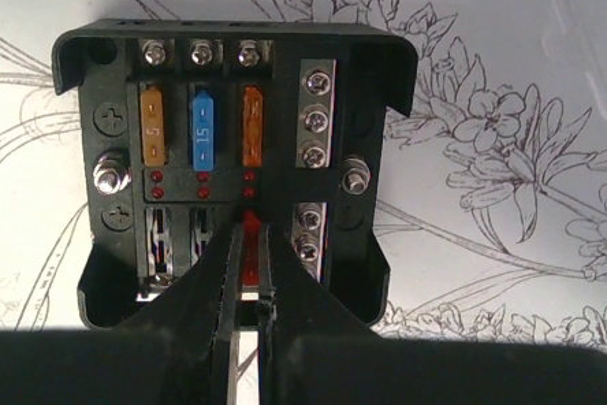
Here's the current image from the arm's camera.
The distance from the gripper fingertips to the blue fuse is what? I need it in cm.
The fingertips are 3.7cm from the blue fuse.

